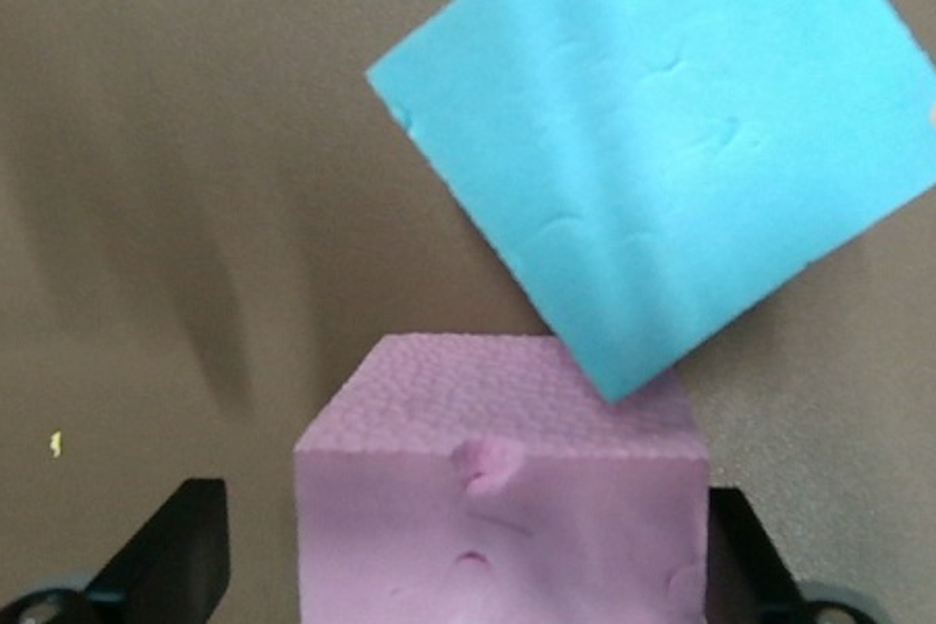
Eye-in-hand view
If this photo were printed on clear film and viewed from the front, would the light blue block at (677,164) be on the right or left of the pink block at (499,546)?
[A] left [B] right
Answer: [B]
To swap the pink block at (499,546) and the light blue block at (677,164), which way should someone at the camera slide the light blue block at (677,164), right or left?
[A] right [B] left
Answer: [B]
